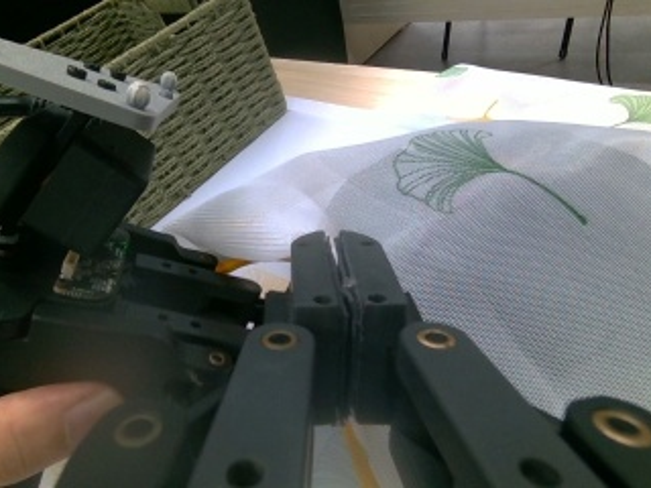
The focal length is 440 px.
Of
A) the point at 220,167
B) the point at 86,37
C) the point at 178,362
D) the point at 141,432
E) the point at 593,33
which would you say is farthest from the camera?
the point at 593,33

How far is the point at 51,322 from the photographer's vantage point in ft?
0.268

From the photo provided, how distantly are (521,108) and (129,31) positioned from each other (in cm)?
45.9

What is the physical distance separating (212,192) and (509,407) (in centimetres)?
33.4

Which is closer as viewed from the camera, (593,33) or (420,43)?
(593,33)

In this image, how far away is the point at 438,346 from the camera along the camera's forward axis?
0.282 ft

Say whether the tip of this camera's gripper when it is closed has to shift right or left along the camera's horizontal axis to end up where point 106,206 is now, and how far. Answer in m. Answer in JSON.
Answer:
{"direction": "left", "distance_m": 0.045}

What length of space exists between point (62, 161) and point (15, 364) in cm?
4.1

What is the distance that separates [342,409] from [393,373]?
0.015m

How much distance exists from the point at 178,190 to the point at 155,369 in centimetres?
29.9

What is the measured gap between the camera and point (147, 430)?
0.222ft

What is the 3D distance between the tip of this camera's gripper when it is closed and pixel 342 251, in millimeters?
13

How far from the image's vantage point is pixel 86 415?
83 millimetres

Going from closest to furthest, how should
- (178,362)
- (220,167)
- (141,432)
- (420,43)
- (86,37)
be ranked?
(141,432), (178,362), (220,167), (86,37), (420,43)

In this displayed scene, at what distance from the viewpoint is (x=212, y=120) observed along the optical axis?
37.3 centimetres

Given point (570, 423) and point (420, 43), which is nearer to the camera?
point (570, 423)

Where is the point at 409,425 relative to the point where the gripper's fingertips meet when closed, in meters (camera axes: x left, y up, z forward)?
(-0.016, -0.028, -0.024)

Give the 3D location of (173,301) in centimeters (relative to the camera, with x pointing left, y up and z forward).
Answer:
(5.5, -2.1, 15.6)

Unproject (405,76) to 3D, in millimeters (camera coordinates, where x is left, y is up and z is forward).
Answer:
(-79, 166, 444)

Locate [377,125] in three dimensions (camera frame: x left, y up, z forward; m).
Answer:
(-0.042, 0.099, 0.371)

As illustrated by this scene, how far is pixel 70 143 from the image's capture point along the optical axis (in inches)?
3.21

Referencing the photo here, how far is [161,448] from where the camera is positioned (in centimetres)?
6.2

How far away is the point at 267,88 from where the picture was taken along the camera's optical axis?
0.404 m

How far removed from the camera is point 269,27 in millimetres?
1138

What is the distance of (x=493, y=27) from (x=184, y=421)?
2040 mm

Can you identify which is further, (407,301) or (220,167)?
(220,167)

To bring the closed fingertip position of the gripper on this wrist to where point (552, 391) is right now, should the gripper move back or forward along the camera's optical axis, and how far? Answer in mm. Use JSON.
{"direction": "forward", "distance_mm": 57}
